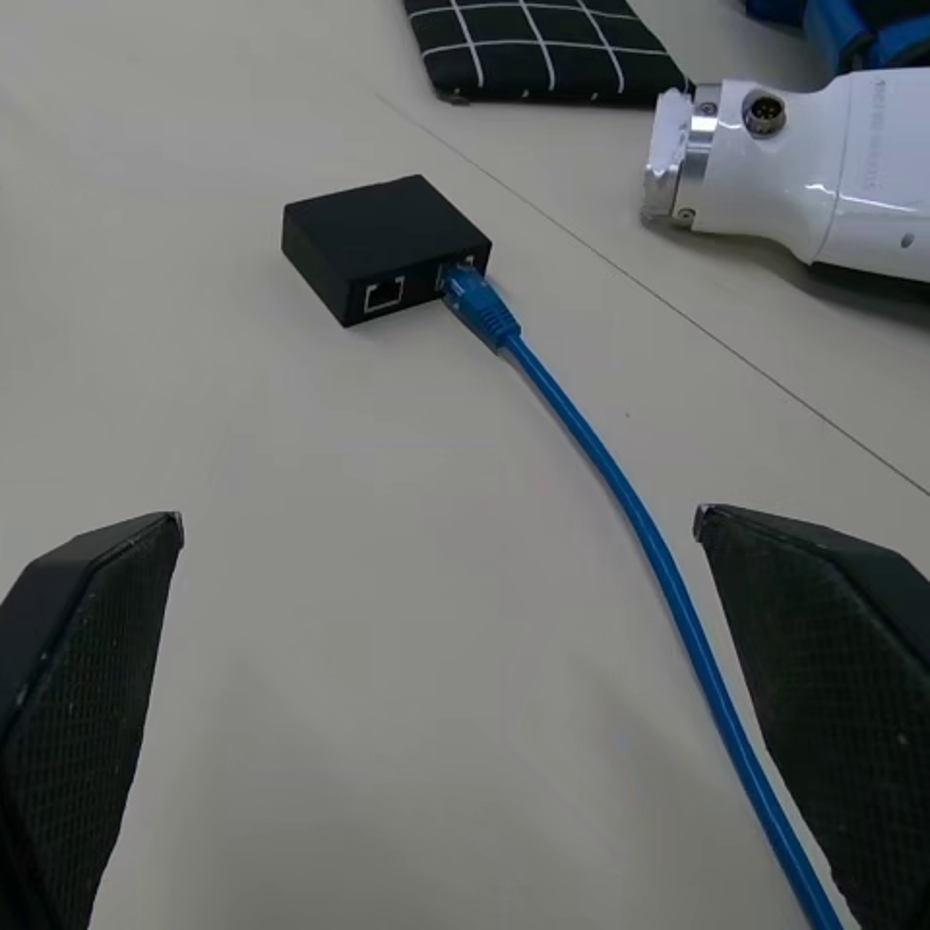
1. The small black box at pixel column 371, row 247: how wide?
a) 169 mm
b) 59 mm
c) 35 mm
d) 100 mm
b
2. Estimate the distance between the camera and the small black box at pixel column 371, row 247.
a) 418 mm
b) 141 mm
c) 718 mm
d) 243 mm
d
